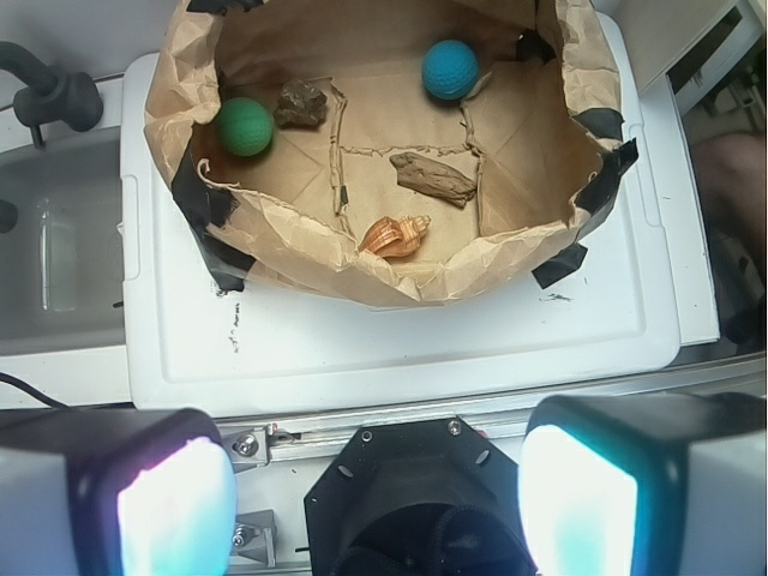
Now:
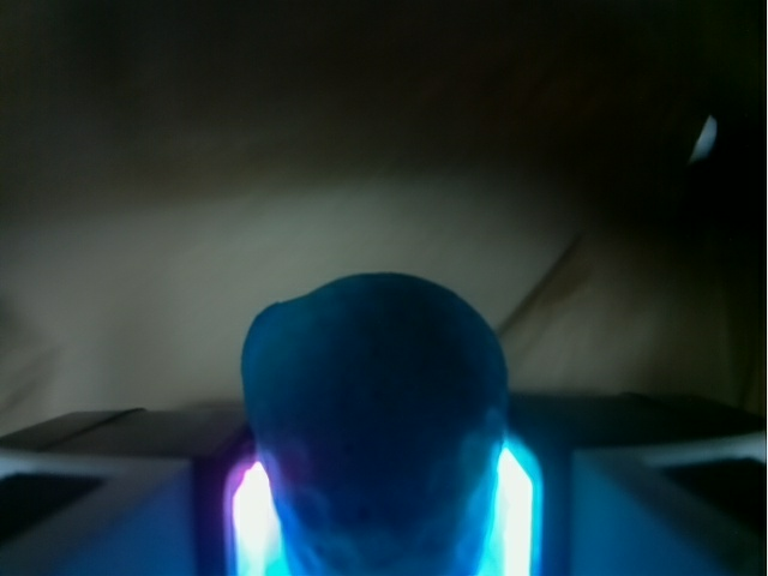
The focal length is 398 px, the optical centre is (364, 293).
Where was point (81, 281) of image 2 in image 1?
[349, 76]
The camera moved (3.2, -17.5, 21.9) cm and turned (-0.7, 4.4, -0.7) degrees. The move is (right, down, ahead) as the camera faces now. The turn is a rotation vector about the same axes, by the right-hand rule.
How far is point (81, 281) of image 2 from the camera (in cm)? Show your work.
Same point in image 1: (349, 76)
Lens distortion: too large to triangulate
Depth by eye ≈ 8.9 cm
